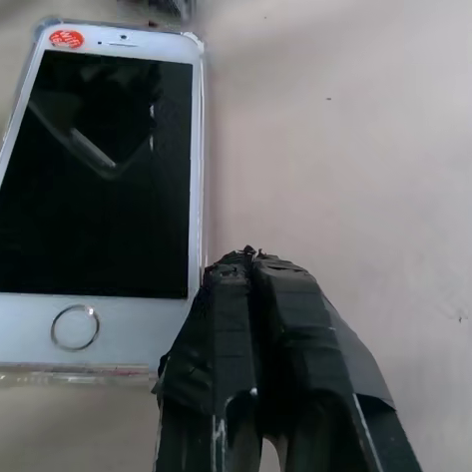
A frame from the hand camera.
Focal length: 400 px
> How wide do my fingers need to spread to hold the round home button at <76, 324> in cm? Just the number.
1.1
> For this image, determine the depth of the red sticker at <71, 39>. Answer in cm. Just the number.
13.9
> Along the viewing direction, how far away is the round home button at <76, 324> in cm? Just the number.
9.5
